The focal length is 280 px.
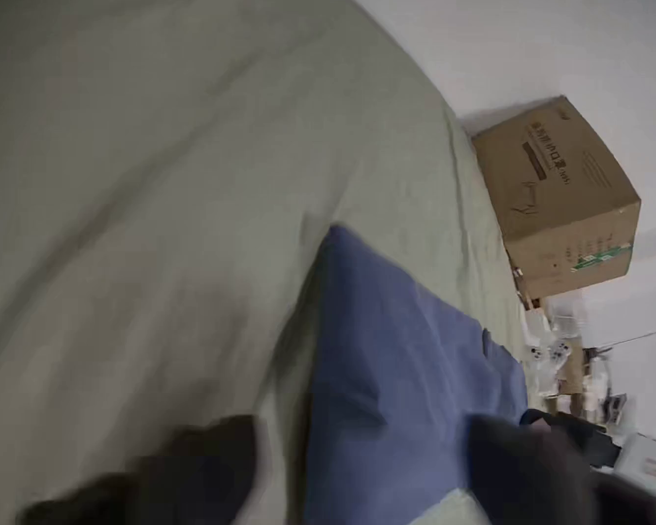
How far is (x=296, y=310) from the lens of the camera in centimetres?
14.6

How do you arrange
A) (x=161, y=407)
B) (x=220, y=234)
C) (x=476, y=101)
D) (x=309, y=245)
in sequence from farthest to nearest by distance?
(x=476, y=101) > (x=309, y=245) > (x=220, y=234) > (x=161, y=407)

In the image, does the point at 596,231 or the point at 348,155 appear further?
the point at 596,231

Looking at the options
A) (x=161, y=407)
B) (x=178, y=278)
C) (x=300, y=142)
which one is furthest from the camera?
(x=300, y=142)

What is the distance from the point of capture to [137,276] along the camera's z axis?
0.315ft

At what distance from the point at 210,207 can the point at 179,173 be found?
2.4 cm

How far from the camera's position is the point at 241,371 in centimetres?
11.3

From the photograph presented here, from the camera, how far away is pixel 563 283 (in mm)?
889

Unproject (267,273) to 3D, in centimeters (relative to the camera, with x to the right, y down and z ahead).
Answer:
(-3.1, 0.5, 14.0)

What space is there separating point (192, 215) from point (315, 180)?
0.311 ft

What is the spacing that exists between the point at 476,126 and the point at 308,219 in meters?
1.235

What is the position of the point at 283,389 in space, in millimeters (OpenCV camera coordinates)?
(-22, 60, 125)

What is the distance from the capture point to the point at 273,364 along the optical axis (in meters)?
0.125

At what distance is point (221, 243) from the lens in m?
0.128

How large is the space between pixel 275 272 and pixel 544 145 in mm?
1153

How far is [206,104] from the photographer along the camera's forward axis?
5.79 inches

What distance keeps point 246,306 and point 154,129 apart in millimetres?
104

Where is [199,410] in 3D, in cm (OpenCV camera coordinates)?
(-5.3, 5.6, 9.4)

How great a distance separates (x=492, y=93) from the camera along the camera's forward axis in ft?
2.929

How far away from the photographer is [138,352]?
8.6 cm

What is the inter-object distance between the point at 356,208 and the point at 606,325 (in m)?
3.009

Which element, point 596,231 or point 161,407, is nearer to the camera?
point 161,407

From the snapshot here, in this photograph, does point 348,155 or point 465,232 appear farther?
point 465,232
